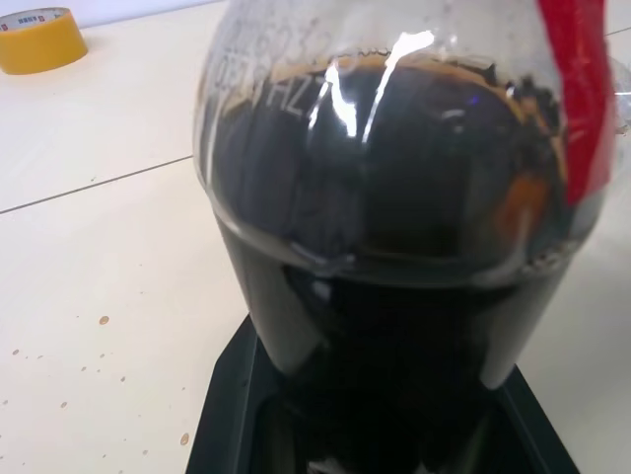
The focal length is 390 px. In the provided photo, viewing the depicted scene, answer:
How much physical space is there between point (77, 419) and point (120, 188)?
13.8 cm

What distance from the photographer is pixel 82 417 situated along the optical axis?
13.5 centimetres

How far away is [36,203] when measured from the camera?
225mm

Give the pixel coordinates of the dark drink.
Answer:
[394, 247]

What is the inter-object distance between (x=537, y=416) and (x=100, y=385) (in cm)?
14.3

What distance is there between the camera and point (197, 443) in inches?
2.20

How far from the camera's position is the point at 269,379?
6.2 centimetres

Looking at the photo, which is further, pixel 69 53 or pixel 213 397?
pixel 69 53

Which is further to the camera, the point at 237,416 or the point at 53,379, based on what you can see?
the point at 53,379

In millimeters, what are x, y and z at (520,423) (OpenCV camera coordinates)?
(32, 29, 61)

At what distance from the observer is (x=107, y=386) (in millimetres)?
142

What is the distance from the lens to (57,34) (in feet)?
1.215

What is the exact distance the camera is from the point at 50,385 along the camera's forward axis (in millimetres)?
145

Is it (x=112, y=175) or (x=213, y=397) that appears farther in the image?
(x=112, y=175)

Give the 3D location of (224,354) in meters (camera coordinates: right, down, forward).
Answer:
(-0.016, 0.020, 0.068)

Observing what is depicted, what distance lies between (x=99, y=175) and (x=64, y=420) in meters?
0.156

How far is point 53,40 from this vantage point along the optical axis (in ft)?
1.214

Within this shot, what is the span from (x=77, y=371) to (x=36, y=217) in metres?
0.114
